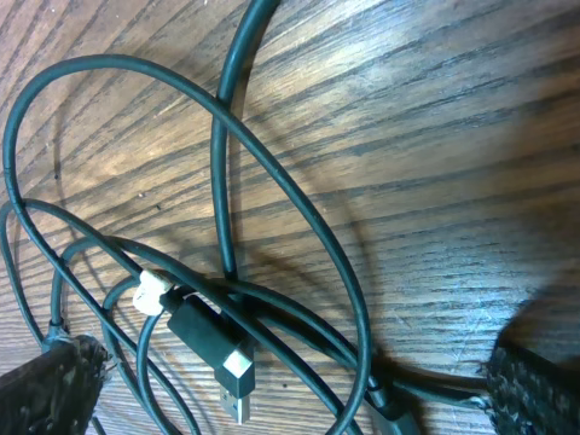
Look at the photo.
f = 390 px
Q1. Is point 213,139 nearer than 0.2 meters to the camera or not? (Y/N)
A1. Y

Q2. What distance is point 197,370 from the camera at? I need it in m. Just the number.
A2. 0.163

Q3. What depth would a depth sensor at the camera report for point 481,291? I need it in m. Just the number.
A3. 0.089

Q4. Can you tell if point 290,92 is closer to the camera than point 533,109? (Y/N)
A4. N

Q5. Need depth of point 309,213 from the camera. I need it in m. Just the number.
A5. 0.094

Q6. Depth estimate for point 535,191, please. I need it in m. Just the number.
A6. 0.076

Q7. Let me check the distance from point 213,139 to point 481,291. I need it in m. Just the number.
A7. 0.076

